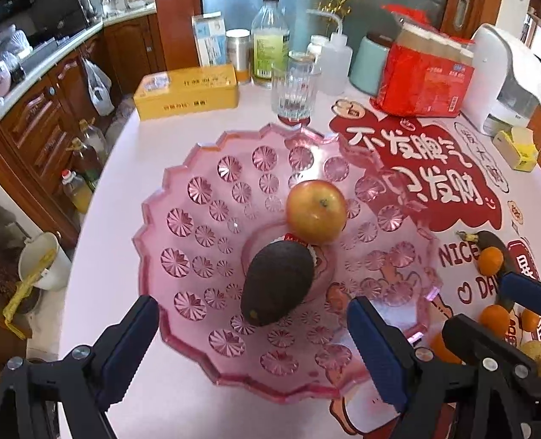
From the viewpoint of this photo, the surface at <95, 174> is 115.5 cm away.
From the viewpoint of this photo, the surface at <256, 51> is 42.1 cm away.
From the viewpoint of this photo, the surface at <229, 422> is 17.8 cm away.
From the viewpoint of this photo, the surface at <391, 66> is 39.2 cm away.
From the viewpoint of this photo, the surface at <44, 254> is 87.5 cm away.
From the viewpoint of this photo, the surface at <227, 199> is 28.4 cm away.
